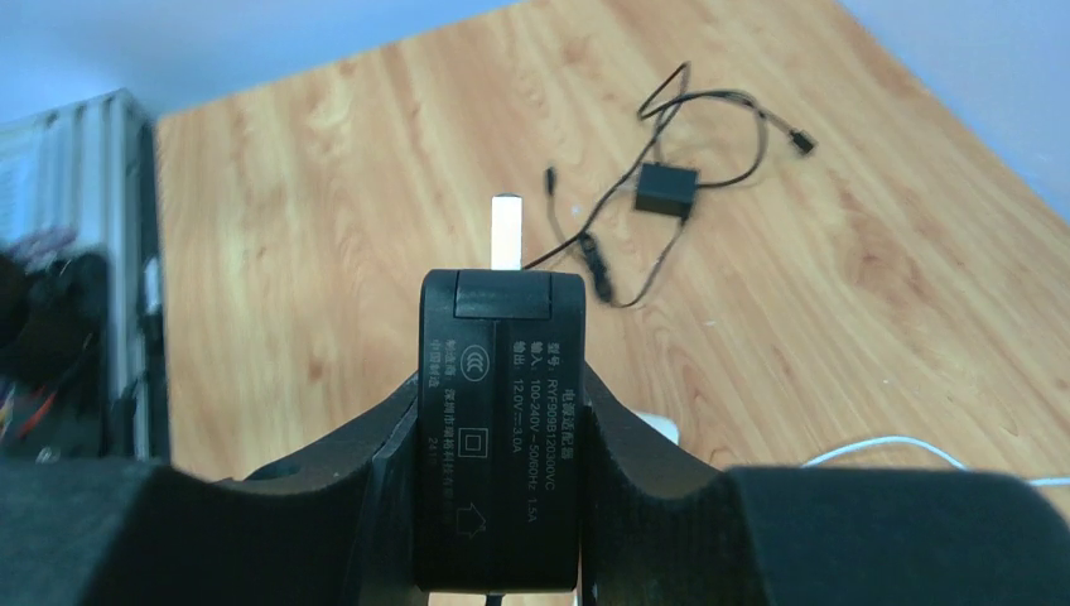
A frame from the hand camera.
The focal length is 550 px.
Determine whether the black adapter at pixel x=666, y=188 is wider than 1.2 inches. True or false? true
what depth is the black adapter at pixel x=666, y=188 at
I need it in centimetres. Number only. 44.2
